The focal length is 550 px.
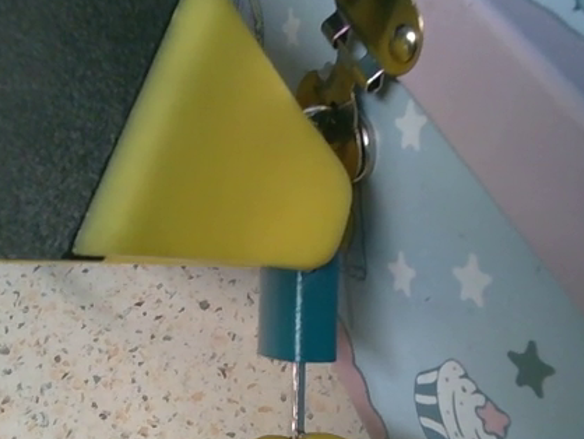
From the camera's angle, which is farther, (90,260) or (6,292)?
(6,292)

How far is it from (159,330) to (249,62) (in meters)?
0.131

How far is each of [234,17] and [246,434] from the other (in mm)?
128

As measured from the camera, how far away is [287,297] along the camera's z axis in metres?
0.090

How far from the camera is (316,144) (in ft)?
0.256

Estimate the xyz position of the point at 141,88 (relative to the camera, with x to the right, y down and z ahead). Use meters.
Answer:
(-0.016, -0.014, 0.060)

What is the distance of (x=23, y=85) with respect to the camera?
0.056 meters

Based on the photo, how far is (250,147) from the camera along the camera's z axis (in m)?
0.069

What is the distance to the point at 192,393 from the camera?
0.545 feet

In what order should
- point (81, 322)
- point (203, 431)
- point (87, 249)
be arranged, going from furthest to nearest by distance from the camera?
point (81, 322), point (203, 431), point (87, 249)

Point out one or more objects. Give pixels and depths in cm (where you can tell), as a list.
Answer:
- padlock [301, 315]: 9.0 cm
- key [299, 403]

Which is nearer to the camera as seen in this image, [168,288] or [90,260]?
[90,260]

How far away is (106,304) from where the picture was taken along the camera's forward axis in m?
0.187

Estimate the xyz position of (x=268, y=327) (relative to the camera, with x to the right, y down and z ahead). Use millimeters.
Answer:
(-4, 19, 94)

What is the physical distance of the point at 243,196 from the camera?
70mm

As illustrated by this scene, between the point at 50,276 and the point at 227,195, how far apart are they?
152 mm

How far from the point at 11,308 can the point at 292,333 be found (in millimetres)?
142

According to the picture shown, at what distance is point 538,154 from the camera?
6.4 cm
